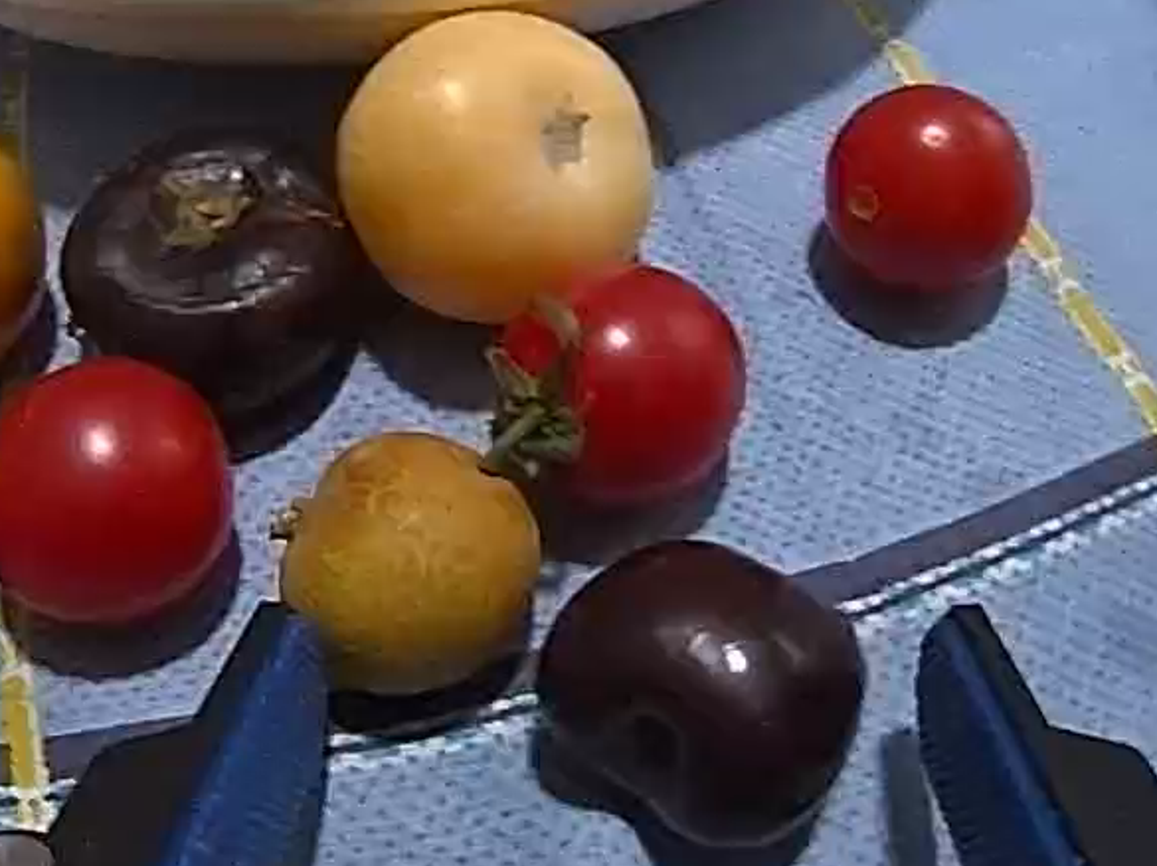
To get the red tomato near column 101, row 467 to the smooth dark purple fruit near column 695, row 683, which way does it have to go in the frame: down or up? Down.
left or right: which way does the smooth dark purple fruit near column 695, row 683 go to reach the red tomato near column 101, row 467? Left.
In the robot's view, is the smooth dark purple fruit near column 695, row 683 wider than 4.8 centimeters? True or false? False.
